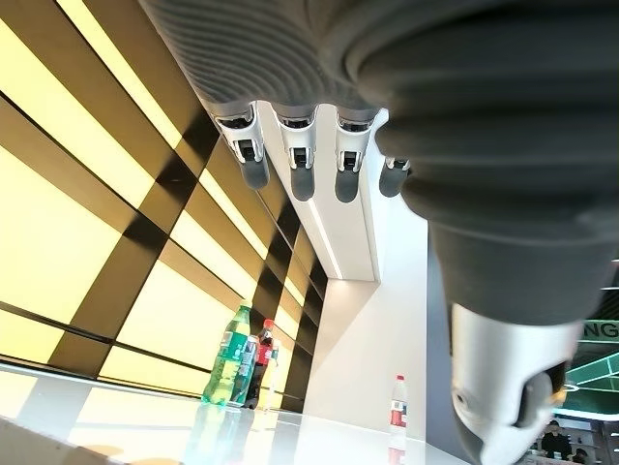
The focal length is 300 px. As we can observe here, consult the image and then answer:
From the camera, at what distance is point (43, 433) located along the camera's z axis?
0.502 ft

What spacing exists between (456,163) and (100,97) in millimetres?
861

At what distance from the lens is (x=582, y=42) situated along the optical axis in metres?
0.044

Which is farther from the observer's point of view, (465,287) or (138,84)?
(138,84)

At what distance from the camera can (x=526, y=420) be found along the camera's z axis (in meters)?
0.086

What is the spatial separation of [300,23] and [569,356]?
0.340 feet

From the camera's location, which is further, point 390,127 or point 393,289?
point 393,289

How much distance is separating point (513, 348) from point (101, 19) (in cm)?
95.5

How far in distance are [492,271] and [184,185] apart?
3.135 ft

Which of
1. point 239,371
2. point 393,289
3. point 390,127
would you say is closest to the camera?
point 390,127

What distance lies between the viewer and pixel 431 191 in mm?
68

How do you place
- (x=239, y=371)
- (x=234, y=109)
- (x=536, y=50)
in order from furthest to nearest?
(x=239, y=371) → (x=234, y=109) → (x=536, y=50)

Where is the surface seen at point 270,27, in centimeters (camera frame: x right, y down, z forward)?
(-1.1, -5.2, 7.1)

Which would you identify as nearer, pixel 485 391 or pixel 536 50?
pixel 536 50

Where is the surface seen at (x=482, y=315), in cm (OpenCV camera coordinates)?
(4.1, 1.6, 7.6)

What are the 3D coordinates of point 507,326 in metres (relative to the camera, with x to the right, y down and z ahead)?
(0.046, 0.018, 0.073)

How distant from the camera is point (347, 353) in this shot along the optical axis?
156.9cm

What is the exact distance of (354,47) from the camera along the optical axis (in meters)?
0.061

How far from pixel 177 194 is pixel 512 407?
0.934 metres

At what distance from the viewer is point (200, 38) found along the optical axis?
0.077m

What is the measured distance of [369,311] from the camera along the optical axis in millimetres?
1650

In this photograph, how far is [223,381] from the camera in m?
0.723
